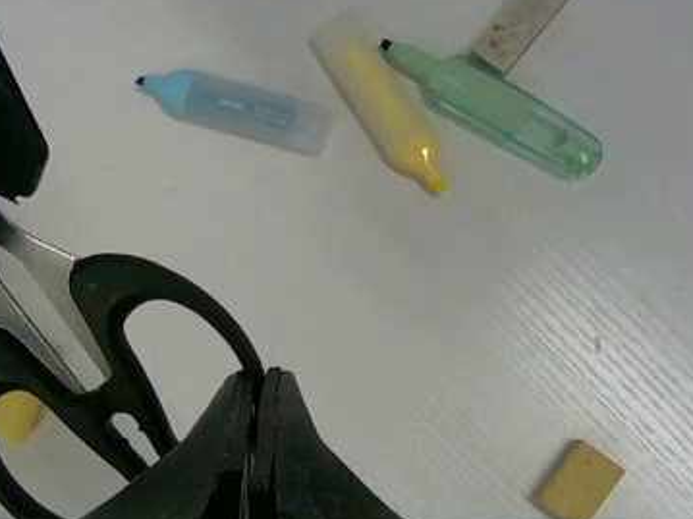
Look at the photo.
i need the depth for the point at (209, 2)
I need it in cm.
39.5cm
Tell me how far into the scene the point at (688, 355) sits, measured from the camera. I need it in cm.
34.1cm
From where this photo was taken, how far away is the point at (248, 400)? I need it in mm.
122mm
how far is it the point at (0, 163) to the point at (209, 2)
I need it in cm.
27.9cm
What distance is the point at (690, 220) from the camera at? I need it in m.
0.353m
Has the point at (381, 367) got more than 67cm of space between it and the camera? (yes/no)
no
